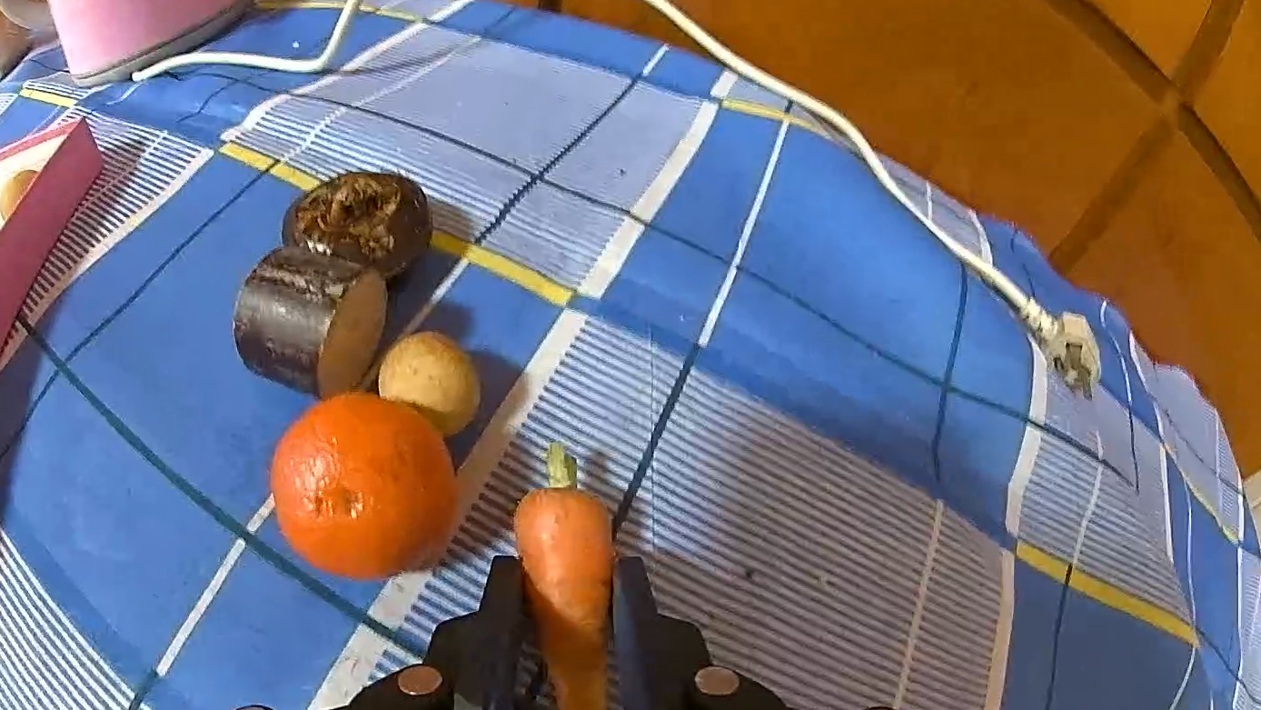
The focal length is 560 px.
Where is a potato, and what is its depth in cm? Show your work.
Location: (431, 379)
Endpoints: (389, 350), (479, 407)
Size in the image = √((479 − 389)² + (407 − 350)²) = 107 px
True size ≈ 2.6 cm
Depth = focal length × true size / size in the image = 560 × 2.6 / 107 = 13.6 cm
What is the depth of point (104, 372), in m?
0.130
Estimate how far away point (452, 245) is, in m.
0.174
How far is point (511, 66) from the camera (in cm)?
24.0
